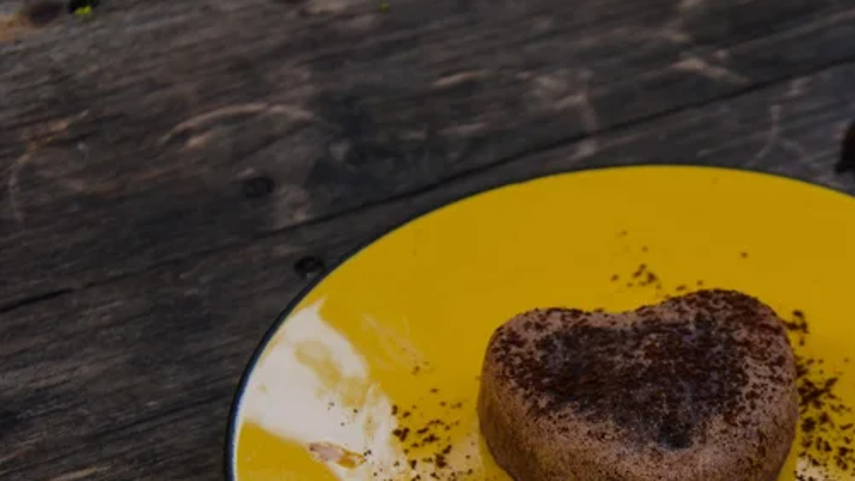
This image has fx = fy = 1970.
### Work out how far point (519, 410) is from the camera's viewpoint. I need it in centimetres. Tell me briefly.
Depth: 48.2 cm.

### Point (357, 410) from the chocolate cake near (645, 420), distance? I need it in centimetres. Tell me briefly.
About 7.8 cm.

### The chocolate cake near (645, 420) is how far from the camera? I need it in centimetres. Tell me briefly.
Estimated at 47.2 cm.

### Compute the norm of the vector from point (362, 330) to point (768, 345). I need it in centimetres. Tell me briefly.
They're about 10.6 cm apart.

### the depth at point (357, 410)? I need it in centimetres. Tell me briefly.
Its depth is about 50.3 cm.

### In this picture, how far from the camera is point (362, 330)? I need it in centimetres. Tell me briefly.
Around 51.7 cm.

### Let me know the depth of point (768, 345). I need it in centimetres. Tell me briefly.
About 49.3 cm from the camera.

